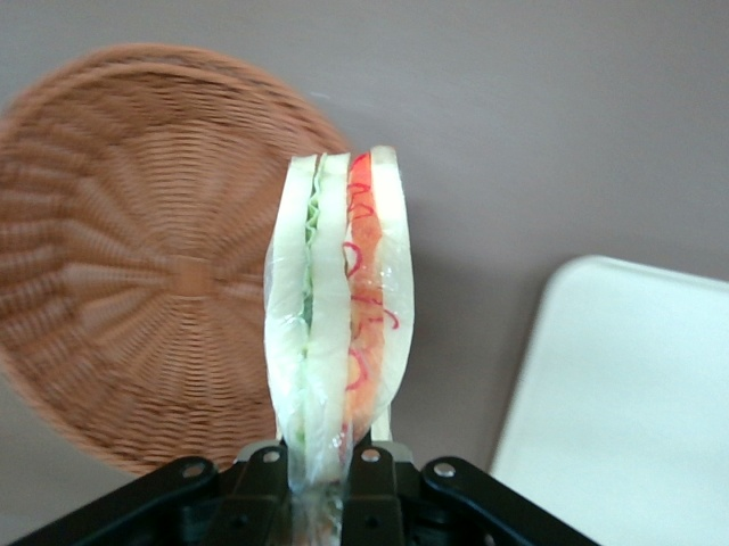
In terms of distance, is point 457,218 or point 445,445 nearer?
point 457,218

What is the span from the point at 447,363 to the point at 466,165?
0.147m

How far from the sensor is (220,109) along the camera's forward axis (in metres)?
0.284

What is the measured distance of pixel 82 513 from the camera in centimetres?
9.4

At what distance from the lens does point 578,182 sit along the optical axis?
304 mm

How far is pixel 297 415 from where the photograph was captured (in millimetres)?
123

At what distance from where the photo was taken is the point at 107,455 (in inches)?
12.46

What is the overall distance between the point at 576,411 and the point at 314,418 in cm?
28.3

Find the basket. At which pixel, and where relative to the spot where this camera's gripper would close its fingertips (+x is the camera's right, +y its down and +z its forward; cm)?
(138, 284), offset (-16.1, -4.8, 16.8)

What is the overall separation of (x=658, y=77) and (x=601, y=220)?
0.317 feet

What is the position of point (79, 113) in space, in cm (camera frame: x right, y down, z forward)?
(-18.6, -10.7, 28.3)

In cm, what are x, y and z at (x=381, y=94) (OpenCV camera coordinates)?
(0.9, -12.7, 30.3)

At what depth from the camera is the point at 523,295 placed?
32.2cm

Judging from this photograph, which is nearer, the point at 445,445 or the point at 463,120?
the point at 463,120

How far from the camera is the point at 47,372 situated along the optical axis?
0.325 metres

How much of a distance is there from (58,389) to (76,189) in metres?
0.149

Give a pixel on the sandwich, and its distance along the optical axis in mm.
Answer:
[340, 330], 129 mm

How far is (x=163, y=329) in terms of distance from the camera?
1.105ft
